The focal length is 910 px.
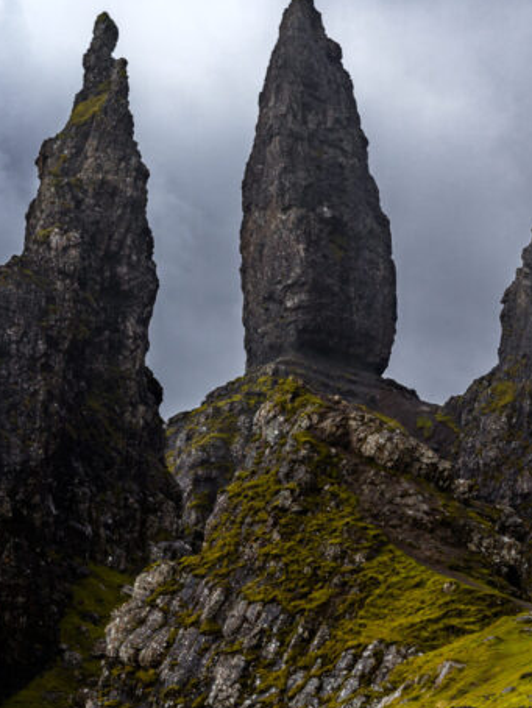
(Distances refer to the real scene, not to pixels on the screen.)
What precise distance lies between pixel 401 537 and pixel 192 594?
60.9ft

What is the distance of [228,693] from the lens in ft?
218

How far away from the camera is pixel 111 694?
71521mm

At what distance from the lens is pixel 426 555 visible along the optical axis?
7780 centimetres

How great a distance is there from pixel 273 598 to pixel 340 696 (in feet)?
39.9

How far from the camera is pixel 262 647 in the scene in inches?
2693

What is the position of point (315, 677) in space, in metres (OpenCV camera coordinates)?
(3.58, 22.68, 63.59)

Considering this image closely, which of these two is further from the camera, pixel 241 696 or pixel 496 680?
pixel 241 696

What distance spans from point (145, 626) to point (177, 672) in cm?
701

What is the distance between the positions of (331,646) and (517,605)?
1486cm

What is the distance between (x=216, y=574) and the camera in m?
77.8

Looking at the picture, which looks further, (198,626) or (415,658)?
(198,626)

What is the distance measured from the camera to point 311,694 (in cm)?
6251

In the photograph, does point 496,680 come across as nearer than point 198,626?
Yes

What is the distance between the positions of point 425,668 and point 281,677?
1231 cm

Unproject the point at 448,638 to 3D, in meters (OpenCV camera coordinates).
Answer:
(12.53, 19.69, 62.10)

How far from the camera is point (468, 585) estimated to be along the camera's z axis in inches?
2750

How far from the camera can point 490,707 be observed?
44831 mm

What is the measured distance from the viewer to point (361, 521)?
3080 inches

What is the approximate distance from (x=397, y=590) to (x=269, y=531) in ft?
45.1

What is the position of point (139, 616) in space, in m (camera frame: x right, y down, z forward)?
(-10.49, 22.53, 78.00)
